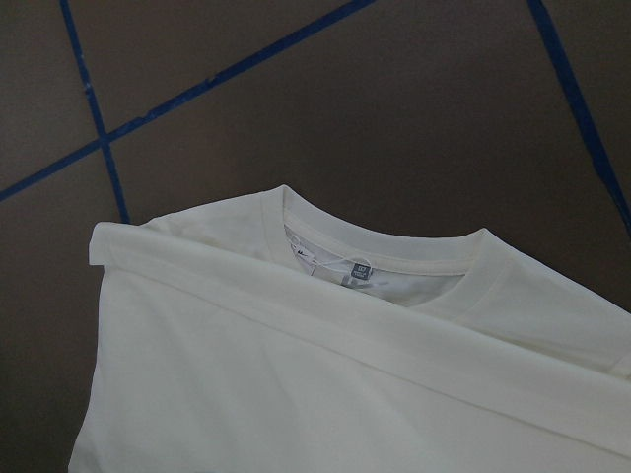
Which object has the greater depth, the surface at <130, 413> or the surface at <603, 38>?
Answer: the surface at <130, 413>
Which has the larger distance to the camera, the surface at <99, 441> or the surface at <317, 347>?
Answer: the surface at <99, 441>
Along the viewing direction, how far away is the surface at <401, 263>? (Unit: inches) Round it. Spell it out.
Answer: fourteen inches
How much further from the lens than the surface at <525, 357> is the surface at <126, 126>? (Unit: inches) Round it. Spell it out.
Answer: five inches
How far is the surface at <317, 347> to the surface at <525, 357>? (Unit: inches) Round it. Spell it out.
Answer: six inches
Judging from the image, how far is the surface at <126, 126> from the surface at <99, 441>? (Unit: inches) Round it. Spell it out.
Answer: twelve inches
